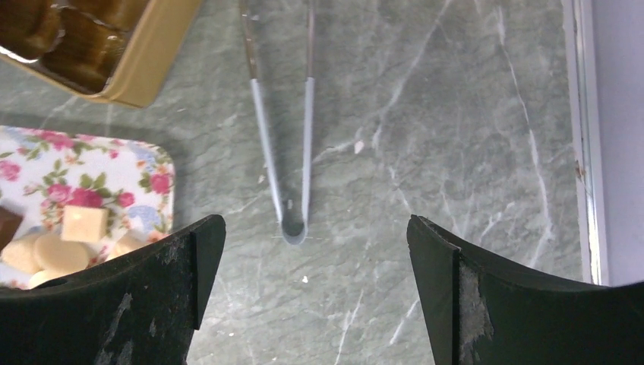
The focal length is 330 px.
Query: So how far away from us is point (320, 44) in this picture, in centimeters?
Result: approx. 27.1 cm
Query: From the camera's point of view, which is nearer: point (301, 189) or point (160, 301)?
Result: point (160, 301)
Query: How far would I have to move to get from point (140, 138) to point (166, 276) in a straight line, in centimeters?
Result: approx. 20.4 cm
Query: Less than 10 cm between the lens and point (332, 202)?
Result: nope
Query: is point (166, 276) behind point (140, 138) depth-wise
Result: nope
